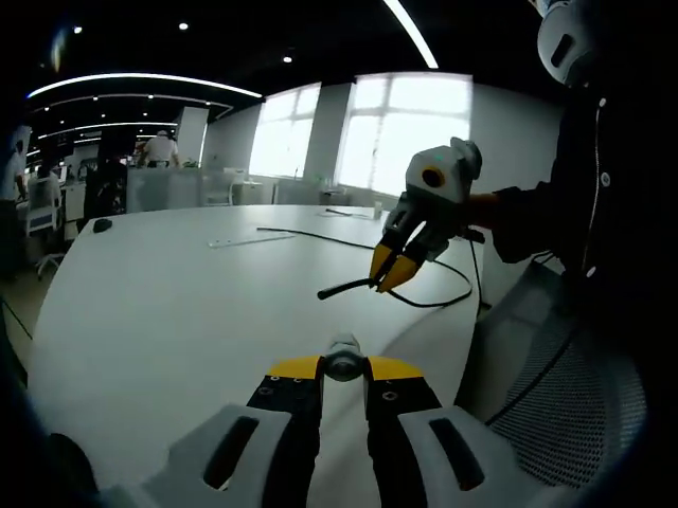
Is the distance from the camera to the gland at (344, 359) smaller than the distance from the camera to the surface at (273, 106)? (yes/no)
Yes

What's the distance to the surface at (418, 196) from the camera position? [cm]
25.7 cm

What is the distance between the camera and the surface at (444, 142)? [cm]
214.2 cm

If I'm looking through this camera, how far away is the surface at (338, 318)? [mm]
334 mm

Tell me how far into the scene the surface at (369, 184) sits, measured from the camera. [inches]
112.6 in

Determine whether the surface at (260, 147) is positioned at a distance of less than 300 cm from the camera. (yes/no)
No

